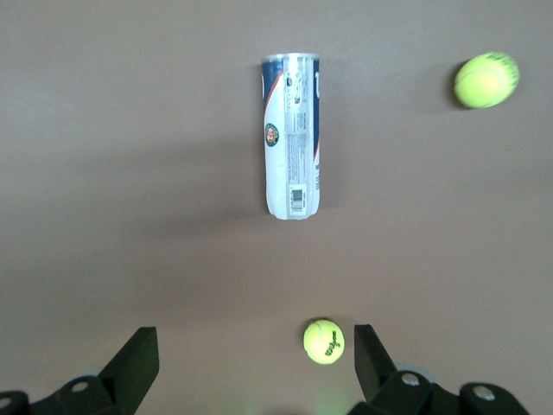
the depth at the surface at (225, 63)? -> 45.5 centimetres
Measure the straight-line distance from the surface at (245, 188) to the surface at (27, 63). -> 34.6 centimetres
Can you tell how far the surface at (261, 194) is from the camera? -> 51.5 centimetres
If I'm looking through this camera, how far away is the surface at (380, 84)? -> 46.1 centimetres
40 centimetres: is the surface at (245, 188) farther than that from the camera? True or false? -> True
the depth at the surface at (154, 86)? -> 46.5 centimetres
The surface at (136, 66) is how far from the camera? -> 45.7 centimetres
